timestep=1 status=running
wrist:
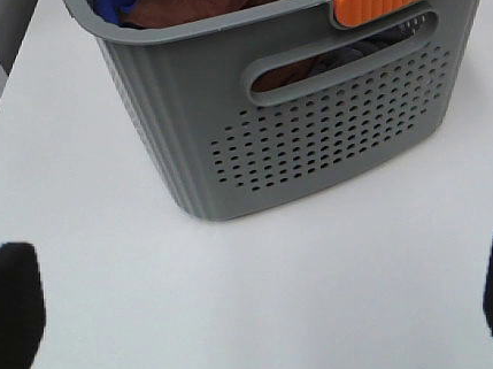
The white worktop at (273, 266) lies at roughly 40 centimetres from the camera.
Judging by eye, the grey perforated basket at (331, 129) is 37 centimetres from the camera.
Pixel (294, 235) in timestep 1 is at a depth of 42 centimetres.
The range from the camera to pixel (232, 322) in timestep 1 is 38 centimetres.
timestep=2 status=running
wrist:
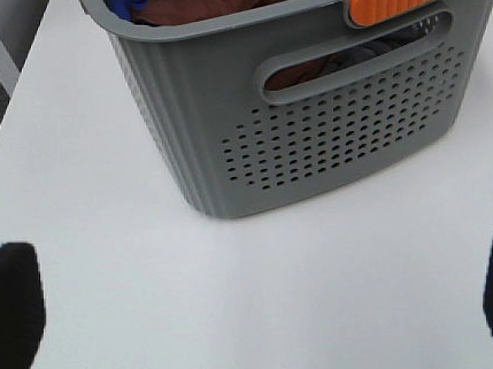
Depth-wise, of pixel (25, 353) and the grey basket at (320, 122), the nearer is pixel (25, 353).
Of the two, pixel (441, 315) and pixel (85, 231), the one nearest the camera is pixel (441, 315).
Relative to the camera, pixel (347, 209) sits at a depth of 42 centimetres.
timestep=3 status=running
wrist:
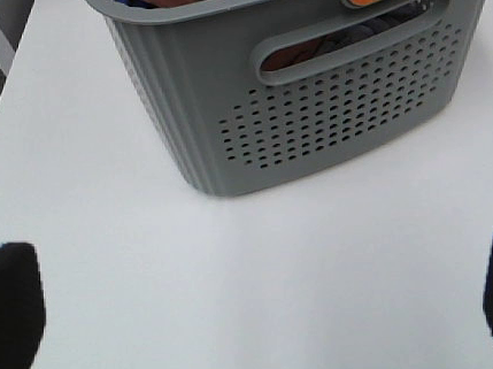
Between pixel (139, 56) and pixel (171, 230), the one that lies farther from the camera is pixel (171, 230).
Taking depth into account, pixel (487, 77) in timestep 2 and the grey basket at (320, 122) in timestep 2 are 21 centimetres apart.
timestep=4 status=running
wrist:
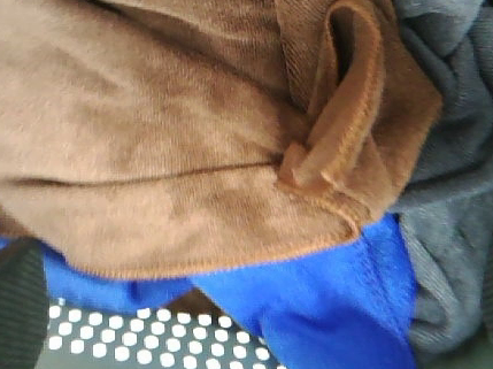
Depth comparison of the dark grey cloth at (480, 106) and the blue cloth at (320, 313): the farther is the blue cloth.
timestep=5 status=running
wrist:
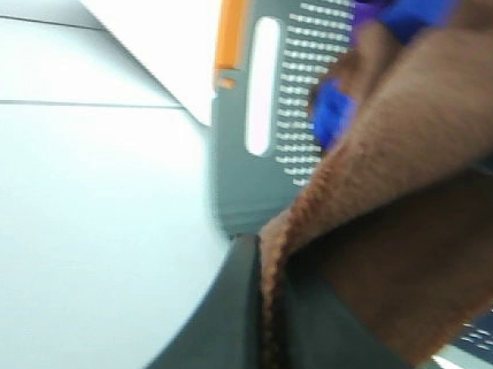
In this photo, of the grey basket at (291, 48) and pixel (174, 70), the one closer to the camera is the grey basket at (291, 48).
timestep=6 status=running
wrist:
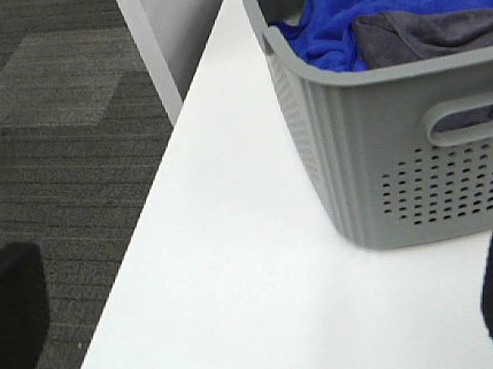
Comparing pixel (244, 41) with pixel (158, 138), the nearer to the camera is pixel (244, 41).
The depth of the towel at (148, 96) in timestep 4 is 22 centimetres.
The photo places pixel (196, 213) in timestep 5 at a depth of 63 centimetres.
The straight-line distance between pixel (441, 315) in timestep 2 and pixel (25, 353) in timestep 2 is 31 centimetres.
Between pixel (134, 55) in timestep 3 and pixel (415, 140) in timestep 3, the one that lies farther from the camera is pixel (415, 140) in timestep 3.
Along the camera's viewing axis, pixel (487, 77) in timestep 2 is 48 centimetres out.
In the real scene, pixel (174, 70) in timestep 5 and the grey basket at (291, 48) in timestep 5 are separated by 37 centimetres, point to point.
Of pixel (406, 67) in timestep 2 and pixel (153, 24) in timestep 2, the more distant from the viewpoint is pixel (153, 24) in timestep 2.
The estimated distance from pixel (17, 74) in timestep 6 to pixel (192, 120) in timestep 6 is 165 centimetres.
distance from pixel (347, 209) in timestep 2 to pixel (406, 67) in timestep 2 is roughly 12 centimetres
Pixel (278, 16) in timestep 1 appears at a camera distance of 27 centimetres.
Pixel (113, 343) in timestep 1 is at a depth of 39 centimetres.
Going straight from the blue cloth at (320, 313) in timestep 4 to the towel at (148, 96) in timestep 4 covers 12 centimetres.
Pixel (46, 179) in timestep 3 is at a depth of 46 centimetres.
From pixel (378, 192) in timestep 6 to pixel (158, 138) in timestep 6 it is 132 centimetres.
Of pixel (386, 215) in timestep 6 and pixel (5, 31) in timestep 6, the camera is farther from pixel (5, 31) in timestep 6.
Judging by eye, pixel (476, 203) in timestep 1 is 41 centimetres from the camera.
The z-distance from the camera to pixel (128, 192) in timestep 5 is 61 centimetres.
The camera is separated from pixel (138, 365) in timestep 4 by 26 centimetres.
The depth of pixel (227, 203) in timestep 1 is 41 centimetres.
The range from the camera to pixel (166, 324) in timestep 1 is 39 centimetres.
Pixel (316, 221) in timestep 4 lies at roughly 23 centimetres from the camera.
